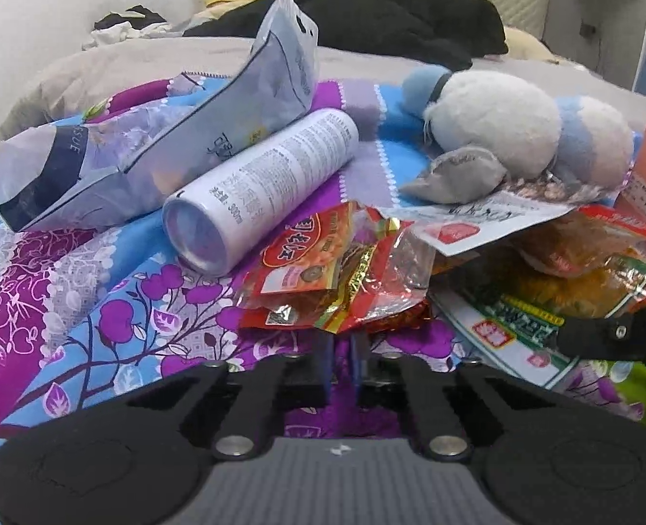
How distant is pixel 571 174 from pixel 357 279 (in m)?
0.270

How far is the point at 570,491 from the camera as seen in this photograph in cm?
3.9

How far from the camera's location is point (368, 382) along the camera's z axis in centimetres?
9.5

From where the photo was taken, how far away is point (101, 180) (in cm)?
19.5

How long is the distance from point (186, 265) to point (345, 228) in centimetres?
10.6

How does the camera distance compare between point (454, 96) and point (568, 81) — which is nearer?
point (454, 96)

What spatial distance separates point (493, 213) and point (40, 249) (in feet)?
1.051

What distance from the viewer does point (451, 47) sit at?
22.24 inches

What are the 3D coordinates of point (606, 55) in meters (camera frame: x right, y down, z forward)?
(1.625, -1.199, 1.347)

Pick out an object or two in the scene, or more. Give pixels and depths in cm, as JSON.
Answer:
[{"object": "red snack packet", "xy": [324, 274], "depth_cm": 17.9}, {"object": "white spray can", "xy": [266, 192], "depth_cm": 22.4}, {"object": "pale blue tissue pouch", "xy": [159, 153], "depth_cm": 20.3}]

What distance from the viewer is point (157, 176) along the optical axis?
0.214 metres

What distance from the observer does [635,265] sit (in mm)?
181

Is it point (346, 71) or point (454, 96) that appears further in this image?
point (346, 71)

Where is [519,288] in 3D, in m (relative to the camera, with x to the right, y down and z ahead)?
(0.119, 0.016, 0.197)

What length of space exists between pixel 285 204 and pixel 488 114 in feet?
0.648

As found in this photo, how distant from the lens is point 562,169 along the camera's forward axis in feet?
0.962

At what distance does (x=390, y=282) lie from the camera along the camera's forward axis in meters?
0.175

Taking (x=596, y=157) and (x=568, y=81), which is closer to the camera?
(x=596, y=157)
